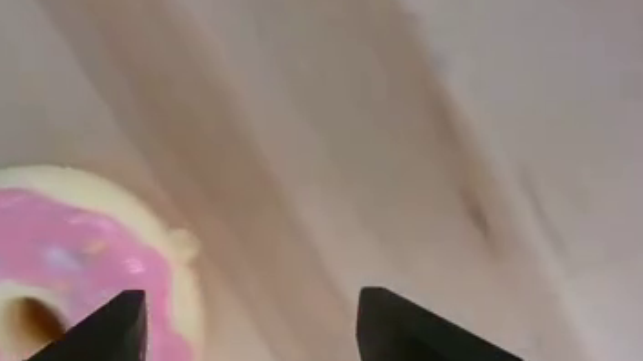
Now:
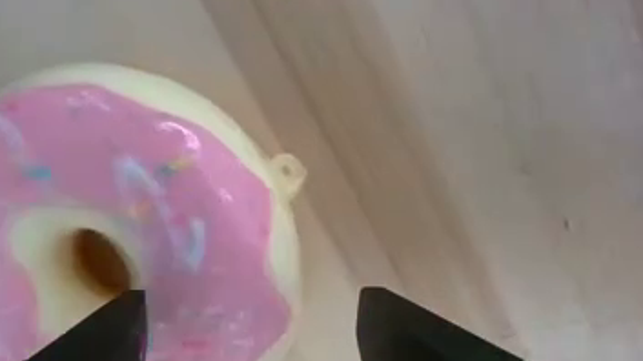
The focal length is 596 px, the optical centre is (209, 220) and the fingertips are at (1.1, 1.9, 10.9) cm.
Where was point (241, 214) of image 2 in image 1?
[147, 281]
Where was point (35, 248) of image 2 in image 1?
out of view
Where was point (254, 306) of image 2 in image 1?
[163, 354]
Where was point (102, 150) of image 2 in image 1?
[34, 239]
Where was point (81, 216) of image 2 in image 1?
[22, 288]
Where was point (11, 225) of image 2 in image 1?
out of view
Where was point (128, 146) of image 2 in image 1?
[54, 235]
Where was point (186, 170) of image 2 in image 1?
[101, 251]
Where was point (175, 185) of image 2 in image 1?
[93, 262]
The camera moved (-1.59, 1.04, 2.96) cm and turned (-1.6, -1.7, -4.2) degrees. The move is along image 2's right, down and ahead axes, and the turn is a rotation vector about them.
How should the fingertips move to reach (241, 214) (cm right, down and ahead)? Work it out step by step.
Same point in image 1: (147, 281)
Lens distortion: small
Without the rotation = (147, 281) rotated by (1.6, 1.7, 4.2) degrees = (161, 260)
Disparity in x = 161 − 241 = -80 px
Pixels from centre = 161 − 209 = -48 px
Depth = (focal length × move right − pixels from centre × move ahead) / disparity = (596 × (-1.59) − (-48) × 2.96) / (-80) = (-947.64 − (-142.08)) / (-80) = -805.56 / (-80) = 10.1 cm
Right of the camera = (x − centre x) × depth / focal length = (241 − 209) × 10.1 / 596 = 0.5 cm
Down from the camera = (y − centre y) × depth / focal length = (214 − 220) × 10.1 / 596 = -0.1 cm
From the fingertips = (right, down, depth) − fingertips = (0.5, -0.1, 10.1) − (1.1, 1.9, 10.9) = (-0.6, -2.0, -0.8) cm
Would the fingertips close on that exact spot? no
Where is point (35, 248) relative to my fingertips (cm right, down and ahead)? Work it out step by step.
Same point in image 1: out of view, so can't triangulate
Depth ≈ 11.2 cm
Right of the camera = (x − centre x) × depth / focal length = (35 − 209) × 11.2 / 596 = -3.3 cm
Down from the camera = (y − centre y) × depth / focal length = (248 − 220) × 11.2 / 596 = 0.5 cm
From the fingertips = (right, down, depth) − fingertips = (-3.3, 0.5, 11.2) − (1.1, 1.9, 10.9) = (-4.4, -1.4, 0.3) cm
Would the fingertips close on that exact spot? maybe
